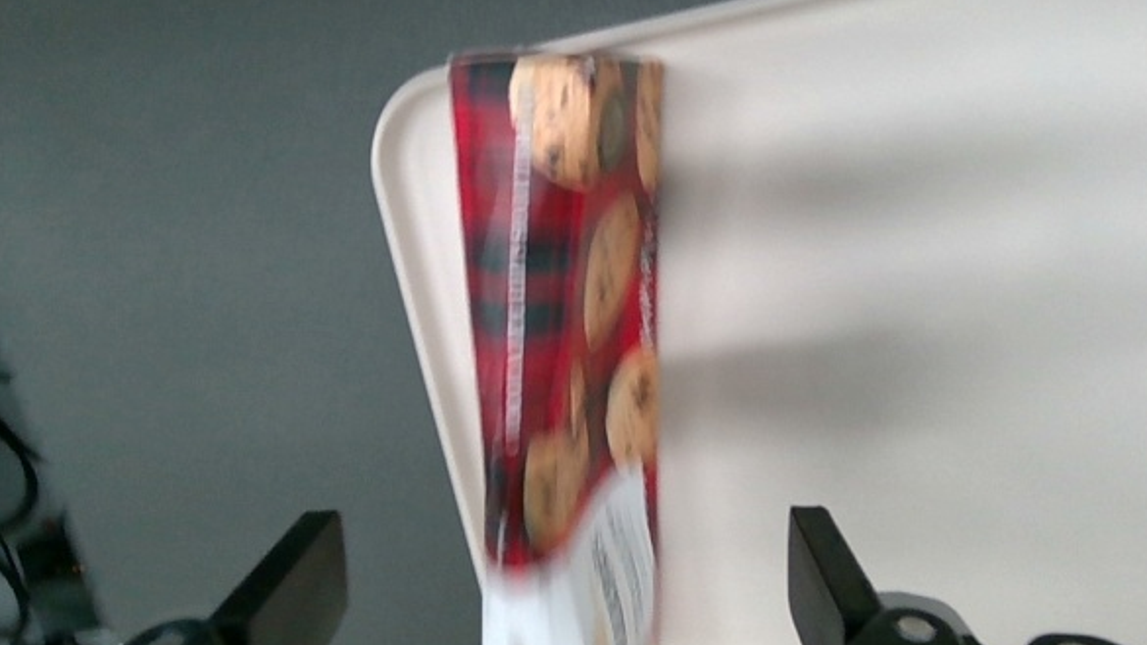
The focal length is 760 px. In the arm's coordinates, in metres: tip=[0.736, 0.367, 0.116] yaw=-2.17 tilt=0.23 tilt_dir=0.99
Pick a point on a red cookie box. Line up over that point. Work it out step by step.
Red cookie box: pixel (569, 377)
Spot straight below the gripper: (579, 481)
Offset right in the image ≈ -0.004 m
Offset up in the image ≈ 0.023 m
Image right, in the arm's axes = (cos(yaw), sin(yaw)) = (cos(-2.17), sin(-2.17)) = (-0.564, -0.826)
Image up, in the arm's axes = (-sin(yaw), cos(yaw)) = (0.826, -0.564)
Move = offset right × image right + offset up × image up = -0.004 × (-0.564, -0.826) + 0.023 × (0.826, -0.564) = (0.021, -0.010) m
Target = tip + move = (0.736, 0.367) + (0.021, -0.010) = (0.757, 0.357) m
Distance to move = √(0.021² + (-0.010)²) = 0.023 m
Lined up already (within 0.02 m)? 0.023 ≥ 0.02, so no
